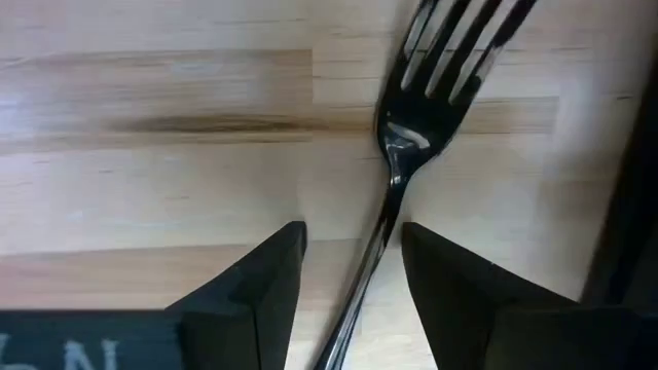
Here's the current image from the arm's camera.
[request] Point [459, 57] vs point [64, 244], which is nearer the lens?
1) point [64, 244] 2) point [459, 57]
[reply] 2
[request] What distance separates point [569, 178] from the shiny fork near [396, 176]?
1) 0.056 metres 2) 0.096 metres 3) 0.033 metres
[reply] 1
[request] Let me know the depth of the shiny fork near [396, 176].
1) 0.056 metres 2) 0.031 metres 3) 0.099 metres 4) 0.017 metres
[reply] 3
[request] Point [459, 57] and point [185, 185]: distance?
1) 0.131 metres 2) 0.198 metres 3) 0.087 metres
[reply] 3
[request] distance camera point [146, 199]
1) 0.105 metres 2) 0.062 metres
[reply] 1
